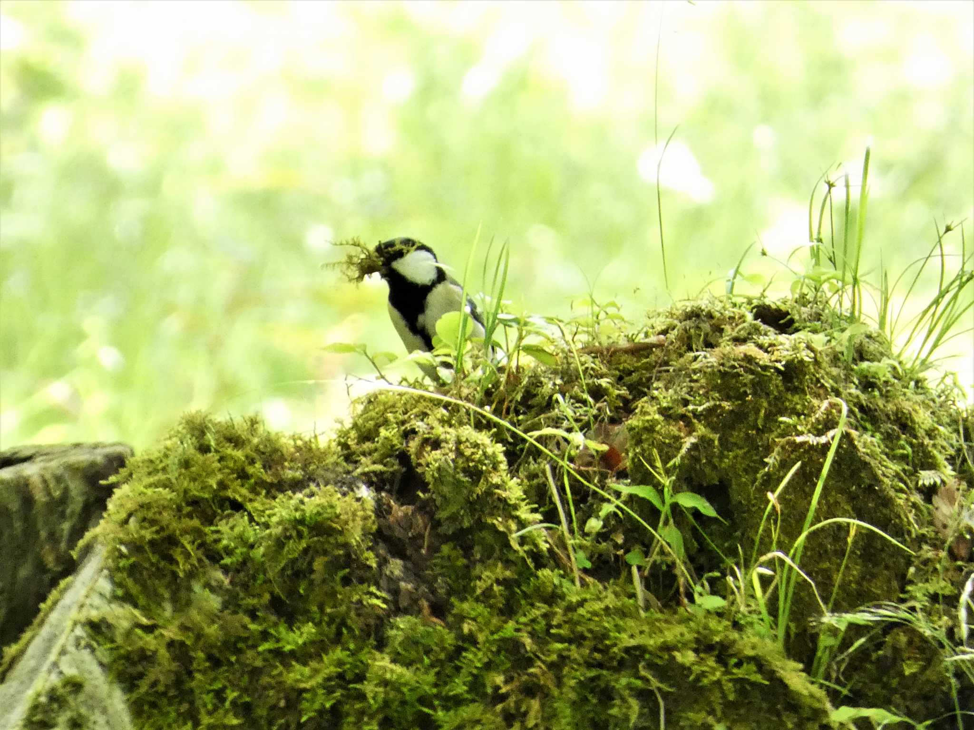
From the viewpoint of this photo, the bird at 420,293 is 60.2 centimeters away.
